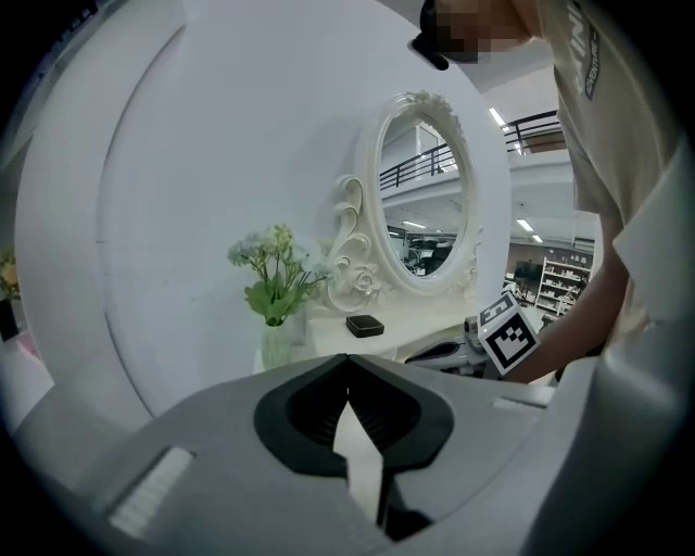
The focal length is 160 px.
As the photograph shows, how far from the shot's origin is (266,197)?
0.332 m

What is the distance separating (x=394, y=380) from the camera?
71 mm

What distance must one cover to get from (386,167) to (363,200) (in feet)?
0.540

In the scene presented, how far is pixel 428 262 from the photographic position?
552 mm

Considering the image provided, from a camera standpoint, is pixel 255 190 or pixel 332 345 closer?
pixel 332 345

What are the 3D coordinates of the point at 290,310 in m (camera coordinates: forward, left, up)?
(0.258, 0.095, -0.057)

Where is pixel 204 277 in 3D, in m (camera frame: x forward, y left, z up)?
(0.310, 0.335, -0.004)

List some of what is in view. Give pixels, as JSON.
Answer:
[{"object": "ornate oval mirror", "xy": [424, 197]}]

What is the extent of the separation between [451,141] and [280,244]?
2.452 feet

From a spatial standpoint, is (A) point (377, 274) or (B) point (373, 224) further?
(A) point (377, 274)

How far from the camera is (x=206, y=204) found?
284 millimetres

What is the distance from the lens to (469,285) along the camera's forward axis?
0.623m

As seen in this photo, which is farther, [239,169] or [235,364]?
[235,364]

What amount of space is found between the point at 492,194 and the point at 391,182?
0.664 metres

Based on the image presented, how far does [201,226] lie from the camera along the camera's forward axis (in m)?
0.288

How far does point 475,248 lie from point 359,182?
57.9 cm

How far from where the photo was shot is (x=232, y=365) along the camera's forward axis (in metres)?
0.366

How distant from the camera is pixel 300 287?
0.896ft
